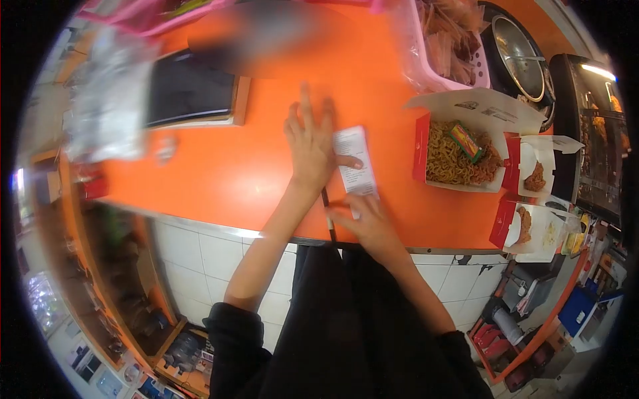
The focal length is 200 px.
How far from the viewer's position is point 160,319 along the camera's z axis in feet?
4.208

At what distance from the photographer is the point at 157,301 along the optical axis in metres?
1.273

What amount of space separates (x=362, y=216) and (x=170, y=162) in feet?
1.356

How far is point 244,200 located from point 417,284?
1.160 feet

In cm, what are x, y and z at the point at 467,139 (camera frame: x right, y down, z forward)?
(25.3, -10.8, 28.3)

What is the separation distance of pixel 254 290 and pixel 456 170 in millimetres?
392

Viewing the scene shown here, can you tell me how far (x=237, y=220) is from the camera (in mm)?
388

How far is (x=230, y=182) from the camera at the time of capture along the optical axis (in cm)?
36.7

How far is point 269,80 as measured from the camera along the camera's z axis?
32.6 cm

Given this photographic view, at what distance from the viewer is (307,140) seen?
11.42 inches

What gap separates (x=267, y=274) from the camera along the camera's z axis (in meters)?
0.290

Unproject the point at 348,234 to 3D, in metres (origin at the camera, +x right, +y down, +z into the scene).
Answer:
(0.045, 0.064, 0.379)

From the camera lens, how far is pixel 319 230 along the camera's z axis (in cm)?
37.7

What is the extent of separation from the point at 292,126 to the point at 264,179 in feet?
0.411

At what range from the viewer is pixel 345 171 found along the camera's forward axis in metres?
0.354

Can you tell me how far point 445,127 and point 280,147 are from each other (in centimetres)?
30.4

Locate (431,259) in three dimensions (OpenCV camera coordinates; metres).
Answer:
(0.808, 0.445, 1.337)

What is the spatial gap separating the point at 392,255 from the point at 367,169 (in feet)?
0.507
